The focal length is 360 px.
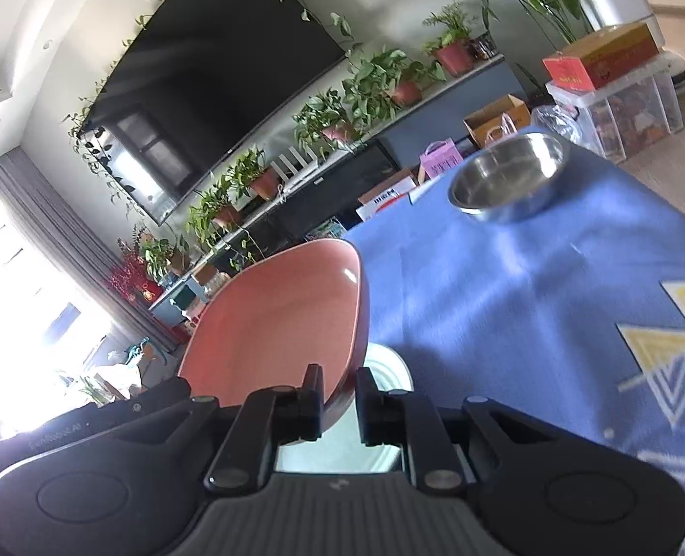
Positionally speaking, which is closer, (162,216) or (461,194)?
(461,194)

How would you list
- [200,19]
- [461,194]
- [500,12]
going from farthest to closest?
[200,19], [500,12], [461,194]

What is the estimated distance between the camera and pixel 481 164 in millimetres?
293

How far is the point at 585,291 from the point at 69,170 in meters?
2.62

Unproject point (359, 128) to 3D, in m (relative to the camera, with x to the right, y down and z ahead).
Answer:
(0.069, -0.601, 1.371)

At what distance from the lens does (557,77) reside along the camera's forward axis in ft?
2.75

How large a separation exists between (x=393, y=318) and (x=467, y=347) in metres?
0.08

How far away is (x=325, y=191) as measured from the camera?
61.00 inches

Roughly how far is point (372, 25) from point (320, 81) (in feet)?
1.13

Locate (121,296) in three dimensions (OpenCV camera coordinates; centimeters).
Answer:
(-145.3, 11.2, 207.5)

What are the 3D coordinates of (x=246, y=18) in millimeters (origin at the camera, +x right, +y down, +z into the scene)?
(-399, -1111, 1220)

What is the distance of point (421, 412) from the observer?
7.9 centimetres

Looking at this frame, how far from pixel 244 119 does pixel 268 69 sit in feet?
0.87

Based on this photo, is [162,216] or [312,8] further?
[162,216]

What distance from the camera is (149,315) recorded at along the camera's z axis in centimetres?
217.5

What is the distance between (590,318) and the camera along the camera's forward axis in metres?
0.14

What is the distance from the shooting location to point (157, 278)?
189.8cm

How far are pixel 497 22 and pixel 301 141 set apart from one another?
979mm

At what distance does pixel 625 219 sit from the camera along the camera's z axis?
16.1 cm

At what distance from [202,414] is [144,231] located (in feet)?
7.48

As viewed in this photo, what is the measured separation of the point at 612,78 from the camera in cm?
67.4

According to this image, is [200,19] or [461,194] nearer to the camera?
[461,194]

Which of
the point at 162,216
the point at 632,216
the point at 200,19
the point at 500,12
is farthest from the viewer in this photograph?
the point at 162,216
